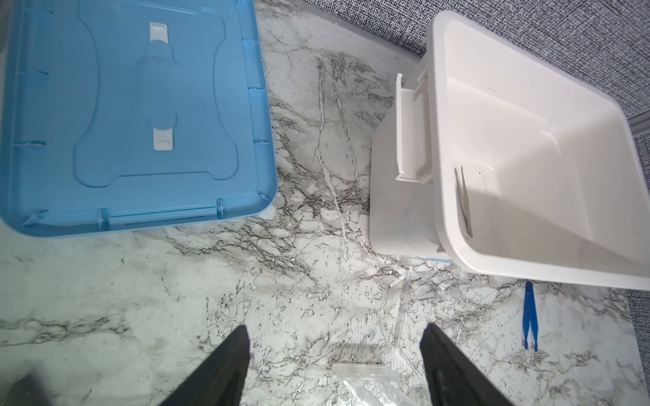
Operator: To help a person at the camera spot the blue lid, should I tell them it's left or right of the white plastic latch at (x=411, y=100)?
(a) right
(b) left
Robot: (b)
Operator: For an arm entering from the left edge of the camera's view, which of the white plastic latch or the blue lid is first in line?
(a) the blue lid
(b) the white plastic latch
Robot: (a)
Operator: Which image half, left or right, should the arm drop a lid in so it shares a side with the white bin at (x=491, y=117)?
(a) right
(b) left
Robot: (a)
